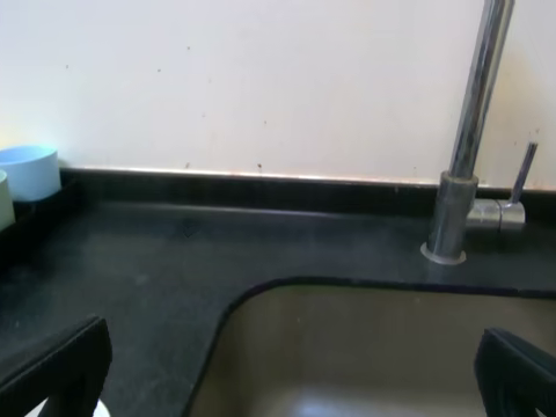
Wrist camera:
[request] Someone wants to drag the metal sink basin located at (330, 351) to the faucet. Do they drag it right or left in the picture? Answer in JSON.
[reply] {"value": "right"}
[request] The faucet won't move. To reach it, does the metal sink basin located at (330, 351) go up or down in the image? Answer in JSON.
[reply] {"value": "up"}
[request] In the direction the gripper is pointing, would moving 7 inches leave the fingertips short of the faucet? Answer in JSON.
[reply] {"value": true}
